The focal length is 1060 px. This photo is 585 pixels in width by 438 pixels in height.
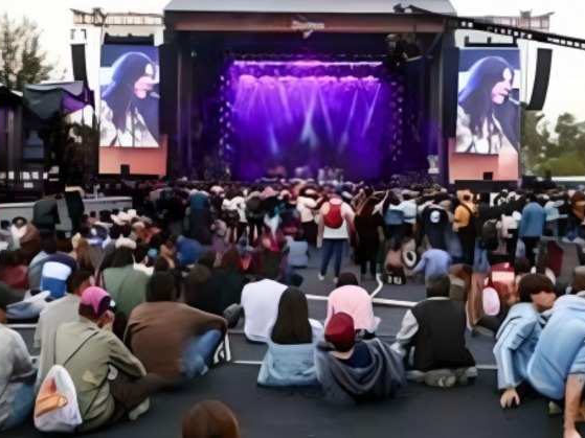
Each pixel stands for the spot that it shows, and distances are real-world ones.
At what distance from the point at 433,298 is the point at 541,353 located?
1.47 m

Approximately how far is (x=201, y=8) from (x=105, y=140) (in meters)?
5.11

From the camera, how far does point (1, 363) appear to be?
6526 mm

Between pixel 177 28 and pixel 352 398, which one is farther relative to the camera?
pixel 177 28

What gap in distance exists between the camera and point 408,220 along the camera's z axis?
16.2 m

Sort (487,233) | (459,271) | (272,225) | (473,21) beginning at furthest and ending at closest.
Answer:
(473,21) > (272,225) > (487,233) > (459,271)

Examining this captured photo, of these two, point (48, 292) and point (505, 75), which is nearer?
point (48, 292)

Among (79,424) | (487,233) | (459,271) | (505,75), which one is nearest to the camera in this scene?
(79,424)

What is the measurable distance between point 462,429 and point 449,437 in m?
0.21

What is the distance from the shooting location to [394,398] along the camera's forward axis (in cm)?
772

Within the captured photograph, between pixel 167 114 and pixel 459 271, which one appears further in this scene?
pixel 167 114

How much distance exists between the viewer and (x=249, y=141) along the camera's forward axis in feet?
116

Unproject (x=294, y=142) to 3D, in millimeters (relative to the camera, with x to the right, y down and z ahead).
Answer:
(69, -2521, 34906)

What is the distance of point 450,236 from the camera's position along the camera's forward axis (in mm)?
15679

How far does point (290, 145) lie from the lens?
114ft

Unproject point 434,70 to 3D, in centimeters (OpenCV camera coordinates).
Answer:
(470, -490, 3489)

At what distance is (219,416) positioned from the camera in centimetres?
289

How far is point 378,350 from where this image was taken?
24.9 ft

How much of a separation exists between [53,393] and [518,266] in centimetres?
532

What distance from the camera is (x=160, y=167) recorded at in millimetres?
34171

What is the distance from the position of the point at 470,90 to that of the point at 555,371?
26.8 meters

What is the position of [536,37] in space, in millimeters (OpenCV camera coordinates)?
(4643, -3468, 20125)

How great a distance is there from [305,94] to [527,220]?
20.6 metres
